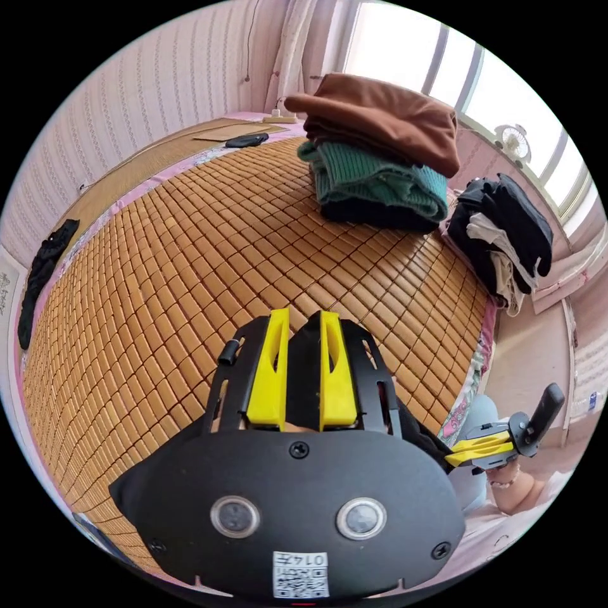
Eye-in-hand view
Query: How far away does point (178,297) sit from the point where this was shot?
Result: I'd estimate 22.8 cm.
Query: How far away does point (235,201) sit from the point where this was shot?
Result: I'd estimate 32.3 cm.
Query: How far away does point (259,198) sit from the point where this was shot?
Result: I'd estimate 33.0 cm.
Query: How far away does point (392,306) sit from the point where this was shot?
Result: I'd estimate 25.3 cm.
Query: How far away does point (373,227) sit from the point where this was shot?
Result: I'd estimate 32.0 cm.
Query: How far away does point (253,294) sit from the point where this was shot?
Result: I'd estimate 24.2 cm.
